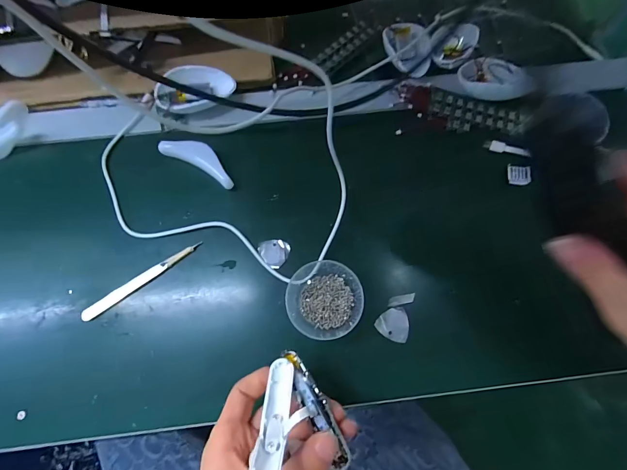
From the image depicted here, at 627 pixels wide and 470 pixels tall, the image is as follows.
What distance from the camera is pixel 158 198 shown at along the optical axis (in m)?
0.345

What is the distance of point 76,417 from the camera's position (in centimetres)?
29.5

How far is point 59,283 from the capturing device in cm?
32.5

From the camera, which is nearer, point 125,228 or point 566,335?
point 566,335

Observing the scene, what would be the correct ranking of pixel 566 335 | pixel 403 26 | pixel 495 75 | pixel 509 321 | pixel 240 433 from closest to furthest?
pixel 240 433 → pixel 566 335 → pixel 509 321 → pixel 495 75 → pixel 403 26

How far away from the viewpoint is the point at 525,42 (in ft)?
1.342

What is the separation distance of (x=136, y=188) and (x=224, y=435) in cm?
25.5

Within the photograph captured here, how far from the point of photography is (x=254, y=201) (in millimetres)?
353

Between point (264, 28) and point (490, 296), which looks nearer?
point (490, 296)

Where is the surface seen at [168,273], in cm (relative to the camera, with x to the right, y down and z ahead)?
(-14.4, 3.8, 32.8)

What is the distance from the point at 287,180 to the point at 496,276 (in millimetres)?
234

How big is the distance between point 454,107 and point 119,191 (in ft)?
1.226

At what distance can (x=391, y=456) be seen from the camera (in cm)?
40.2

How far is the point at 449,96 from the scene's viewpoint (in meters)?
0.368

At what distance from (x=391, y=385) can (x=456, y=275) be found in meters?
0.131

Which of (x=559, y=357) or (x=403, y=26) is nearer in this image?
(x=559, y=357)

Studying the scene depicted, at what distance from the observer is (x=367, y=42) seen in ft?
1.331

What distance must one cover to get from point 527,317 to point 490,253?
67 millimetres

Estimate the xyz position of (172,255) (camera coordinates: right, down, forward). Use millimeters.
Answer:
(-142, 20, 333)

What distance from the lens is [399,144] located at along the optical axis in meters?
0.378

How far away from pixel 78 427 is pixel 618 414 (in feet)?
4.346

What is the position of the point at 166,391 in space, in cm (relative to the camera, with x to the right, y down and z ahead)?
(-13.5, 14.4, 30.4)

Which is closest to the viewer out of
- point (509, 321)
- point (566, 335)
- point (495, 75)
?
point (566, 335)
